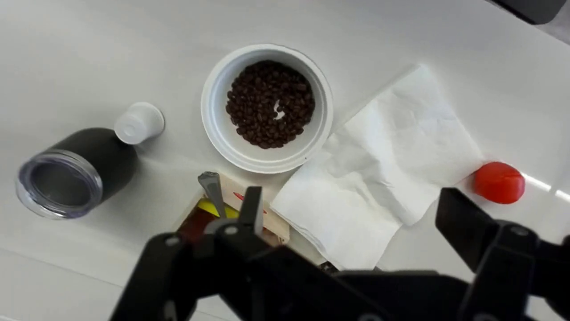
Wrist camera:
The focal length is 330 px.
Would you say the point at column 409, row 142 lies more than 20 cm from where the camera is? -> yes
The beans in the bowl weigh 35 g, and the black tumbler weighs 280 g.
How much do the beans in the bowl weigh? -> The beans in the bowl weigh 35 g.
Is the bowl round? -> Yes, it is
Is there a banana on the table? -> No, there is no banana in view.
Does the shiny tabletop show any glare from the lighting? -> Yes, near the right edge
